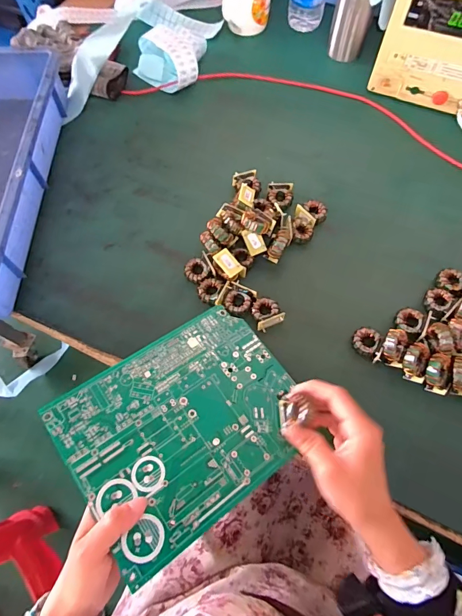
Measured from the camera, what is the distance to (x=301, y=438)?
1.126ft

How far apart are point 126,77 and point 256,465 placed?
63.2 centimetres

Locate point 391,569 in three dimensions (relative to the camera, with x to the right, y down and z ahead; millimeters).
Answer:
(131, 215, 303)

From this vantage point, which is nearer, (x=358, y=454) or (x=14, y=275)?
(x=358, y=454)

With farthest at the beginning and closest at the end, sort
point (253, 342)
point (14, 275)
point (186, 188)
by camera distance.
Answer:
1. point (186, 188)
2. point (14, 275)
3. point (253, 342)

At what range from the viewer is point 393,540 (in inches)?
12.13

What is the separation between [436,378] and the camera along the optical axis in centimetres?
40.3

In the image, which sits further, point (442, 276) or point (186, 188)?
point (186, 188)

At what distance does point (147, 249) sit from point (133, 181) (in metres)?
0.121

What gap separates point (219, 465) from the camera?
347mm

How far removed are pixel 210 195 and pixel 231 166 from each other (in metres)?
0.065

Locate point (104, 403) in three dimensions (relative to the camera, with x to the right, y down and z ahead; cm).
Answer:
(-12.4, 9.4, 36.1)

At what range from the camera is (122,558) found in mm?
302

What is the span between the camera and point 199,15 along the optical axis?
710 mm

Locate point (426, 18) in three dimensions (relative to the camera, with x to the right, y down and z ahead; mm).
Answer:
(265, -393, 499)

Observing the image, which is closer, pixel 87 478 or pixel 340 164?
pixel 87 478

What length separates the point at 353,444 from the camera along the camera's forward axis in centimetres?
32.3

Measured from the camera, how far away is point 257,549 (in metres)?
0.490

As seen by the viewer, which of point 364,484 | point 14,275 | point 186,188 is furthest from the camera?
point 186,188

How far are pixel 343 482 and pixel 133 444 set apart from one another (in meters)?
0.192

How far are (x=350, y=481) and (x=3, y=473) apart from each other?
1091 mm

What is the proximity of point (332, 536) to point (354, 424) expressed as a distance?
11.57 inches

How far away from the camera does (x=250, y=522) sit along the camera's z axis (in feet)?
1.613
